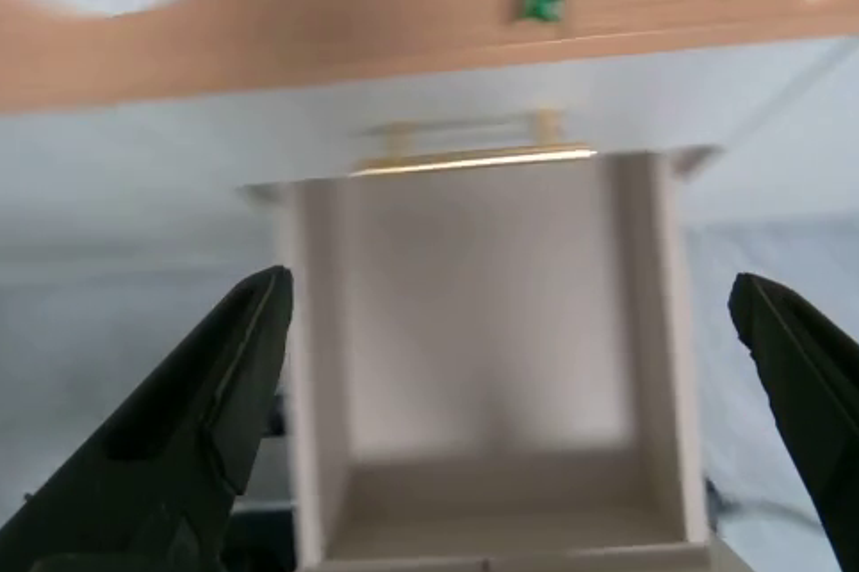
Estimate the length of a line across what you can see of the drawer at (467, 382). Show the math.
Real size ≈ 33.6 cm
Opposite edges: (293, 388), (692, 375)
Size in pixels = √((692 - 293)² + (388 - 375)²) = 399 px
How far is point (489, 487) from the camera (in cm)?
63.7
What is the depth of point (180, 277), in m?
1.004
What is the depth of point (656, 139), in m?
0.435
